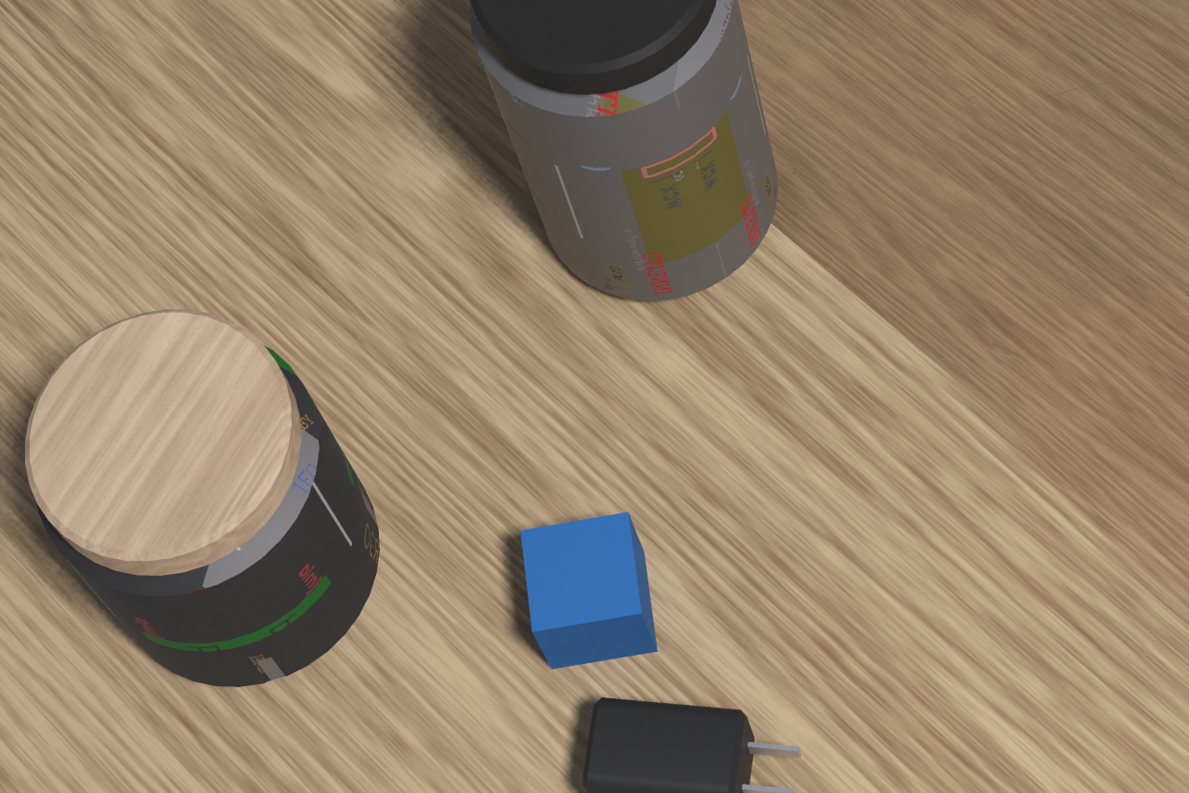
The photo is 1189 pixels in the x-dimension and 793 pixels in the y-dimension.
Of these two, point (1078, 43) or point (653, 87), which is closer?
point (653, 87)

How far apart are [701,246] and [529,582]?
0.118 meters

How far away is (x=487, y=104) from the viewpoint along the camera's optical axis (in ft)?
3.326

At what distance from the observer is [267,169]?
1017mm

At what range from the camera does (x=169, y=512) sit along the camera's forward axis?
85.4 centimetres

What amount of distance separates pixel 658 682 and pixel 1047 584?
0.389 ft

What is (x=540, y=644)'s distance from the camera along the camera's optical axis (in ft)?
2.980

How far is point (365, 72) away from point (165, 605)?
23.0cm

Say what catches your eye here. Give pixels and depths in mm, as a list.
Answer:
- cube [588, 591]: 901 mm

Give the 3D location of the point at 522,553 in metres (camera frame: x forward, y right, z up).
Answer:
(0.945, -0.022, -0.048)

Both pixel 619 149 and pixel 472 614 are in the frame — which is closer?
pixel 619 149

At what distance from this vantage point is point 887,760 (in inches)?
35.38

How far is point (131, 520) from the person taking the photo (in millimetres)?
855

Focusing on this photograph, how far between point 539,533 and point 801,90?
0.601ft

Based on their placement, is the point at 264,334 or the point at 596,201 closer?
the point at 596,201

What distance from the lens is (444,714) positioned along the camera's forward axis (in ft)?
3.042

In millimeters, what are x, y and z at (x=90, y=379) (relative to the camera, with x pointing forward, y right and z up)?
(876, -142, 5)

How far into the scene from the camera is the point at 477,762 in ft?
3.015
